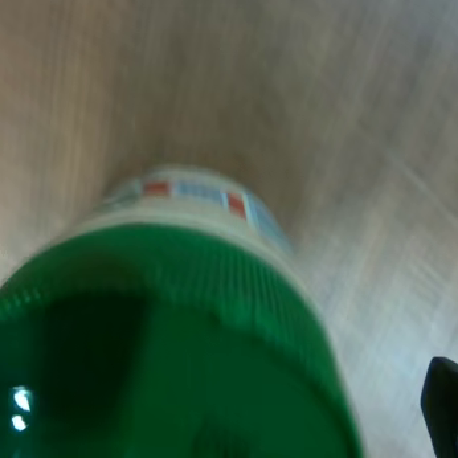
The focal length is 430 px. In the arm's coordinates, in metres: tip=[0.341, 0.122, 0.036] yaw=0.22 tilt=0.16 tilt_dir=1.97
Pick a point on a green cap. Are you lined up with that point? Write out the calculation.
Green cap: at (140, 352)
Going straight down, the gripper lands at: (220, 284)
Error right in the image ≈ -0.008 m
Error up in the image ≈ 0.027 m (as if seen from straight overhead; perspective puts the point's pixel below the landing spot)
Image right, in the arm's axes = (cos(yaw), sin(yaw)) = (cos(0.22), sin(0.22)) = (0.976, 0.218)
Image up, in the arm's axes = (-sin(yaw), cos(yaw)) = (-0.218, 0.976)
Move = error right * image right + error up * image up = -0.008 * (0.976, 0.218) + 0.027 * (-0.218, 0.976) = (-0.014, 0.025) m
Goal = tip + move = (0.341, 0.122) + (-0.014, 0.025) = (0.327, 0.147) m
Length of the move = sqrt((-0.014)^2 + 0.025^2) = 0.029 m
Lined up (within 0.02 m)? 0.029 >= 0.02, so no
